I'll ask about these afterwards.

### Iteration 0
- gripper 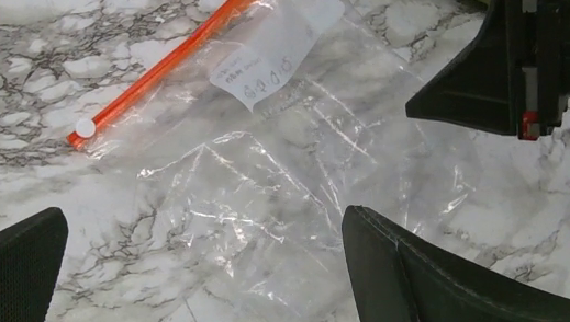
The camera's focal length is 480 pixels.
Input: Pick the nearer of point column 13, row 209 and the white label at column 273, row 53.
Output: point column 13, row 209
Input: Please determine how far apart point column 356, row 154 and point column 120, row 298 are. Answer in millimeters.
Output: 233
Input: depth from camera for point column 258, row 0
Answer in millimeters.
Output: 472

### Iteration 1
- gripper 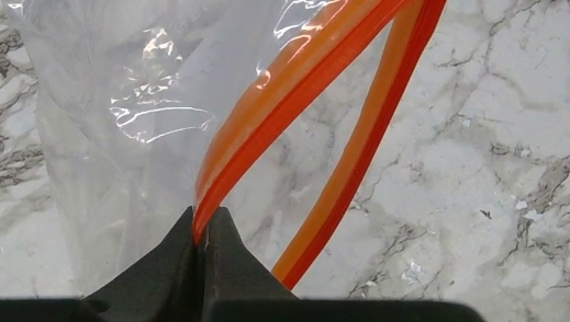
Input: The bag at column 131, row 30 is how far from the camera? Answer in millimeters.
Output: 335
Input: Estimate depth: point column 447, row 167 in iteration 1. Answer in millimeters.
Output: 348
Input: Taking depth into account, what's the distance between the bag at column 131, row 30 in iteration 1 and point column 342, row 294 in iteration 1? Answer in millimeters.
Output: 238

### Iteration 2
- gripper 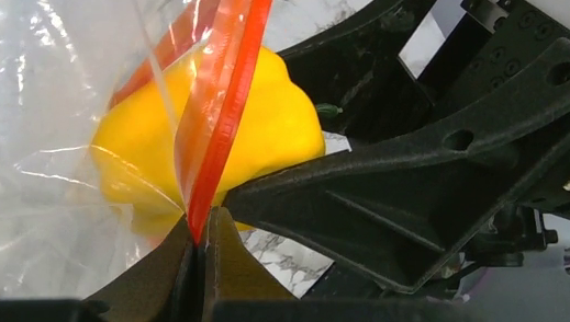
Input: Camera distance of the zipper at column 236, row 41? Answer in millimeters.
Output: 111
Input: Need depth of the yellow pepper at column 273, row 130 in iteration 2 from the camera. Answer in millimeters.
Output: 166
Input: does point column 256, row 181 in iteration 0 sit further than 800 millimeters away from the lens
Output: no

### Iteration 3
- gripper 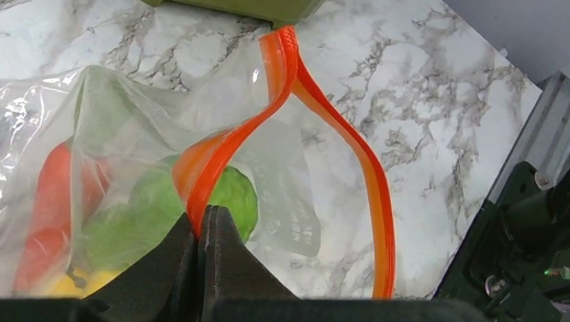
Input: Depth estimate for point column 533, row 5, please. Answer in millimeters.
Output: 706

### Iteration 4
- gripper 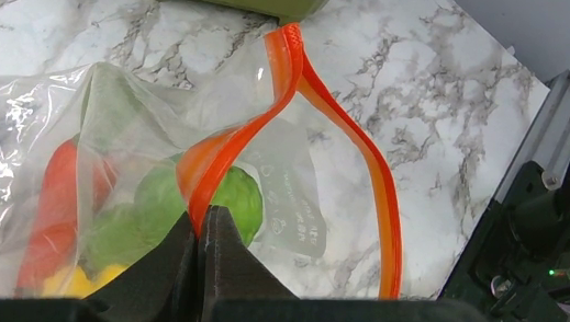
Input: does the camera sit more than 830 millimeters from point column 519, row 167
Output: no
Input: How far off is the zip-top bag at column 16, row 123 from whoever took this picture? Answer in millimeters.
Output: 357
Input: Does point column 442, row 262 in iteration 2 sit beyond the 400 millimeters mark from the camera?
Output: no
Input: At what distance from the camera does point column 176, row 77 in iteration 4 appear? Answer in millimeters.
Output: 448

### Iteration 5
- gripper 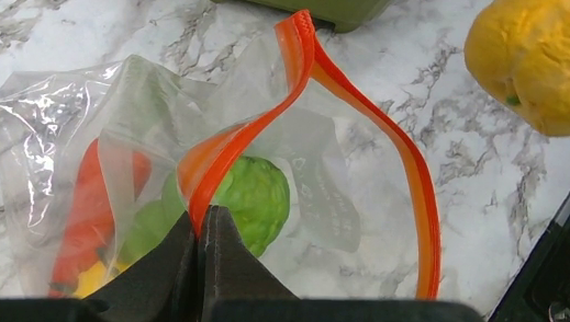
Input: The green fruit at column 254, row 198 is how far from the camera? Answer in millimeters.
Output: 256
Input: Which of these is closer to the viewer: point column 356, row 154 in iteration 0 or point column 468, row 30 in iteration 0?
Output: point column 356, row 154 in iteration 0
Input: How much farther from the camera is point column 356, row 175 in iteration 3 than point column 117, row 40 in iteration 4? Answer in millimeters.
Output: 66
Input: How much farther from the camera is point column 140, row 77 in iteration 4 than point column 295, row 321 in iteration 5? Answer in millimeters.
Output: 397
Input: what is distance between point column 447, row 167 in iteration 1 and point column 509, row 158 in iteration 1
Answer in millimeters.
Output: 45
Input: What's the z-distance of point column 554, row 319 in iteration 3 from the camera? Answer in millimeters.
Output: 533
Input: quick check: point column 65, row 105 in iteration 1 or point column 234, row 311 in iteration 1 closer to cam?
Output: point column 234, row 311 in iteration 1
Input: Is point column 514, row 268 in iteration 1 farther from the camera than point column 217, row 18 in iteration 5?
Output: no
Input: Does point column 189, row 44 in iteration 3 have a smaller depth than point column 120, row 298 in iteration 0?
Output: no
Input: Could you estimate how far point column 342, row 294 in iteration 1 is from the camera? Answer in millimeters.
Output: 323
